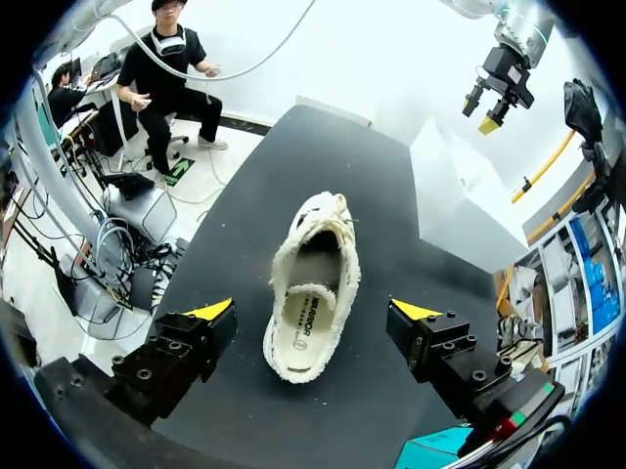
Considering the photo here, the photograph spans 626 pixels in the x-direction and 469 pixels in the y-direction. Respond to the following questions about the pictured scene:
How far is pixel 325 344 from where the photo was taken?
0.688 ft

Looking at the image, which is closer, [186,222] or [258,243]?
[258,243]

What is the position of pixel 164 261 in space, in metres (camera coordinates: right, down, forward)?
(-0.718, 0.141, 0.796)

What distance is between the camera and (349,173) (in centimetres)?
43.6

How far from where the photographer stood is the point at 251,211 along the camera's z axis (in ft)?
1.06

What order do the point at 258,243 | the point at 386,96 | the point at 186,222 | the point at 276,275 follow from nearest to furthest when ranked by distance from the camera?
1. the point at 276,275
2. the point at 258,243
3. the point at 186,222
4. the point at 386,96

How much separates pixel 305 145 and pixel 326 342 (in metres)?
0.41

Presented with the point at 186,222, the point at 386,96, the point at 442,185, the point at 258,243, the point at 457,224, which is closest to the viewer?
the point at 258,243

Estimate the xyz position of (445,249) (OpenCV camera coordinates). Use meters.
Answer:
(0.288, 0.039, 0.390)

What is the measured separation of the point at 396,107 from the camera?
1.19 m

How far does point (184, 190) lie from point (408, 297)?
1.36 m

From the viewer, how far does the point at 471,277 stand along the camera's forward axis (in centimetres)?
37.6

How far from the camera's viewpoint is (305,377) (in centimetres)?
17.9

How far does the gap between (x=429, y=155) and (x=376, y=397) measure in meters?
0.53

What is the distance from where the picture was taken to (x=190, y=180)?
1195 millimetres

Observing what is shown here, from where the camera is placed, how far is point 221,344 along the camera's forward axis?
93mm

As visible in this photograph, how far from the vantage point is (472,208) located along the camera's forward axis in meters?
0.28

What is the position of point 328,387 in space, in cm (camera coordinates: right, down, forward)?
(1.7, 20.1, 21.1)

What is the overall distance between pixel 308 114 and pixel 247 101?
50.76 inches

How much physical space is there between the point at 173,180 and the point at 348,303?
145.7 centimetres

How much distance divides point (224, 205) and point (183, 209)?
0.99 m

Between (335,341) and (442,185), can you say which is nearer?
(335,341)

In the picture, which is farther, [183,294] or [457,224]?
[457,224]
